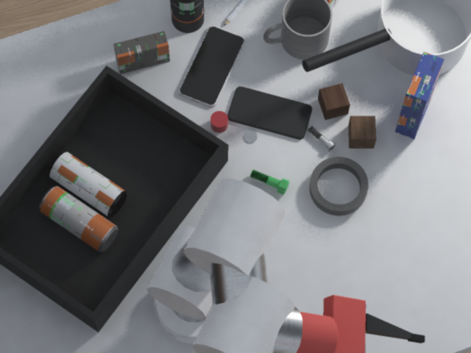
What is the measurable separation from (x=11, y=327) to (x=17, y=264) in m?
0.117

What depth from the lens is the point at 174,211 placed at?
241.4 cm

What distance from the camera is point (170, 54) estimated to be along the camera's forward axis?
8.534 ft

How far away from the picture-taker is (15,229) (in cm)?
247.6

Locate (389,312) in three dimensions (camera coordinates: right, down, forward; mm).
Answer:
(261, 231, 2431)

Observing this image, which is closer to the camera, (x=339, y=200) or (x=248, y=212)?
(x=248, y=212)

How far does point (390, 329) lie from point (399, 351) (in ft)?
1.169

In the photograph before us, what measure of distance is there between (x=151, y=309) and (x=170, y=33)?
1.710 ft

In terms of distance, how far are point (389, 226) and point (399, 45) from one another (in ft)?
1.036

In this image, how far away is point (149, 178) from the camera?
8.242 feet

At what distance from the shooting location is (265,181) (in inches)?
98.31

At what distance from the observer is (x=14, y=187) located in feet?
7.963

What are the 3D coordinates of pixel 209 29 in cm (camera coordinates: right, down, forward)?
(-4.7, -26.8, 261.1)

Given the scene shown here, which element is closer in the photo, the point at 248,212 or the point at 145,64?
the point at 248,212

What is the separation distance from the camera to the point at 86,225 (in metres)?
2.425

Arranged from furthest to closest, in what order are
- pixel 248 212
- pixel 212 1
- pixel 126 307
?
pixel 212 1 → pixel 126 307 → pixel 248 212

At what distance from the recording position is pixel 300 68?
8.507 feet
